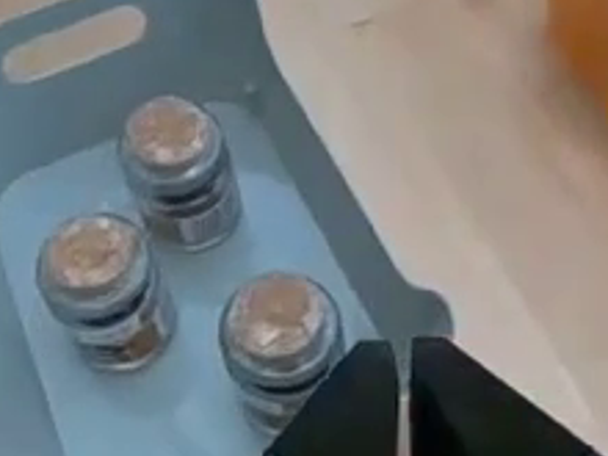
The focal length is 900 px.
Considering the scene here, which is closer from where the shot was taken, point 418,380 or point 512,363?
point 418,380

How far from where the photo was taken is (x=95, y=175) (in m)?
0.39

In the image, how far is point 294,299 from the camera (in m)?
0.28

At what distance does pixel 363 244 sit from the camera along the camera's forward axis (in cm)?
31.6

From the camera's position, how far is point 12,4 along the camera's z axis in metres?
0.45

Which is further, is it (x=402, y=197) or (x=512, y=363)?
(x=402, y=197)

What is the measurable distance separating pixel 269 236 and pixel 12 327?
105 millimetres

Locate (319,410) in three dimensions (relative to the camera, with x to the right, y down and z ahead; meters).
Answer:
(0.001, 0.017, 0.083)

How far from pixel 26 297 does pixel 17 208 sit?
43 millimetres

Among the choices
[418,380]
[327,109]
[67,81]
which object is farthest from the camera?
[327,109]

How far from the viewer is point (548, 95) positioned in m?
0.40

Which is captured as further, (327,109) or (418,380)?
(327,109)

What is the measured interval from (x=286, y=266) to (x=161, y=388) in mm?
68

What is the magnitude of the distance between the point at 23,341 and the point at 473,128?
206 mm

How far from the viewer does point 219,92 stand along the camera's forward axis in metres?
0.39

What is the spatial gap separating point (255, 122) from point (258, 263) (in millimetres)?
69

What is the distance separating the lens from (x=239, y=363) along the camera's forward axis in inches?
11.02

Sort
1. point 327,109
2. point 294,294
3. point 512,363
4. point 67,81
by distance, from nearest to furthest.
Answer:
point 294,294 → point 512,363 → point 67,81 → point 327,109

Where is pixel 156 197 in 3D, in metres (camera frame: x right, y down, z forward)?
(-0.054, -0.011, 0.329)

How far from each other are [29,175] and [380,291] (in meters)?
0.17

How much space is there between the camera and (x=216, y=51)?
1.213 feet

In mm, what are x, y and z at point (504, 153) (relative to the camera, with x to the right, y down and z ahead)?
(86, -32, 382)

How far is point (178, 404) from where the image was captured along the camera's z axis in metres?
0.33
